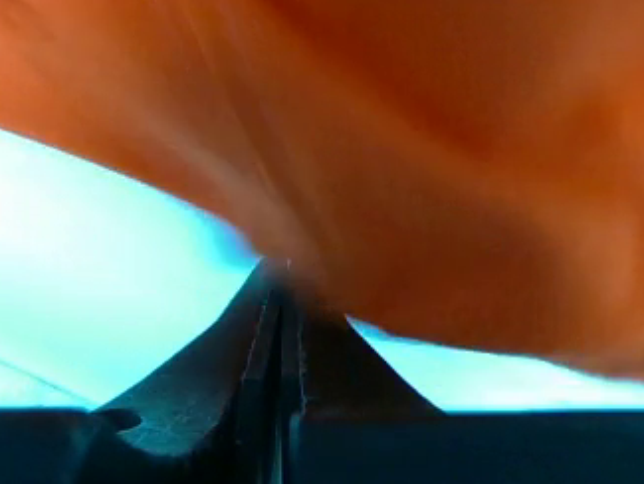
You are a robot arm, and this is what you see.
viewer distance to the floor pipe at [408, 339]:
Not visible.
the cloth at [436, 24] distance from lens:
110 millimetres.
